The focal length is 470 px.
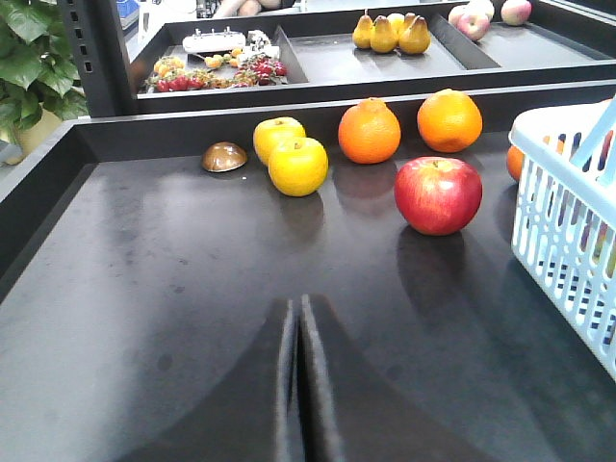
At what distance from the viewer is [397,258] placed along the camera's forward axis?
1.734 ft

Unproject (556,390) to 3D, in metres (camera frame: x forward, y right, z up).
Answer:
(0.375, 0.205, -0.137)

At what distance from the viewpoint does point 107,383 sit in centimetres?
40.2

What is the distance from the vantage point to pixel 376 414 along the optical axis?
6.9cm

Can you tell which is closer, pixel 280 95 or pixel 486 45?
pixel 280 95

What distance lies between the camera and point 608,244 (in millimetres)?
352

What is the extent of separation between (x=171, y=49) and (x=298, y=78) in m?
0.54

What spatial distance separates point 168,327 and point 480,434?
279 millimetres

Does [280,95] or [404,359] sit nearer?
[404,359]

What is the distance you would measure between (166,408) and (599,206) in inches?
13.96

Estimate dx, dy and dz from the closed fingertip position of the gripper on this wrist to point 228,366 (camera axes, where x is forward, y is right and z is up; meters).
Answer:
(0.290, -0.057, -0.100)

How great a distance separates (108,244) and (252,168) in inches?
9.92

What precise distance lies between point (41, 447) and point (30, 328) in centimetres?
14.0

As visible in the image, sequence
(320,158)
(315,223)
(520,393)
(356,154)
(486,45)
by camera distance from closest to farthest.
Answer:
(520,393)
(315,223)
(320,158)
(356,154)
(486,45)

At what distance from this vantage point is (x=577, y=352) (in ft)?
1.33

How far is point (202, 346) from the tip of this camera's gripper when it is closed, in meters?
0.34

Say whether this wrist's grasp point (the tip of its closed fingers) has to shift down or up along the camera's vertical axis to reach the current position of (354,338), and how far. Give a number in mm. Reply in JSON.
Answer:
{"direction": "down", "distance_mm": 82}

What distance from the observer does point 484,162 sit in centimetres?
72.1

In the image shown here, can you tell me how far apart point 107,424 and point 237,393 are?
0.35 metres

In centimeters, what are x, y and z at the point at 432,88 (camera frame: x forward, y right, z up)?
(86.4, 25.0, 23.0)

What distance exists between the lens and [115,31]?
0.76m

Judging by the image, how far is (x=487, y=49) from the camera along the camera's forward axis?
1233mm

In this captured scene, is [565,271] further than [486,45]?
No

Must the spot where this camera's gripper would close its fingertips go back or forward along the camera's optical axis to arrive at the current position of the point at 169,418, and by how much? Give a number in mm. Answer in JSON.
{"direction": "forward", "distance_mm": 251}

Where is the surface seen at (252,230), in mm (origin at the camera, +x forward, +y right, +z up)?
(592, -52, -20)

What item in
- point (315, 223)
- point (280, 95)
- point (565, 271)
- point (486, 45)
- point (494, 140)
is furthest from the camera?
point (486, 45)

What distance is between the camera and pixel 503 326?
43.4 cm
